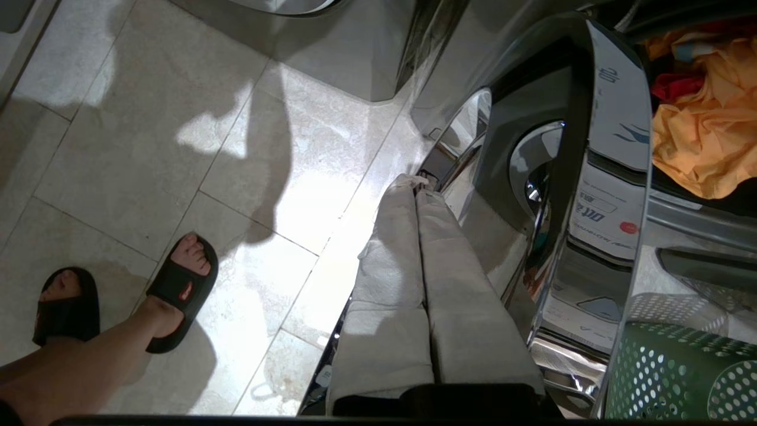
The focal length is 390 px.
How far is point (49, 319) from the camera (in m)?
1.069
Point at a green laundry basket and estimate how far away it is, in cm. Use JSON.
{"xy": [684, 368], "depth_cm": 80.1}
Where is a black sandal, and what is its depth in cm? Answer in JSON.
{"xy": [182, 294], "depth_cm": 100.8}
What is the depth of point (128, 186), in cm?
112.8
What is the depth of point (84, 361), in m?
0.750
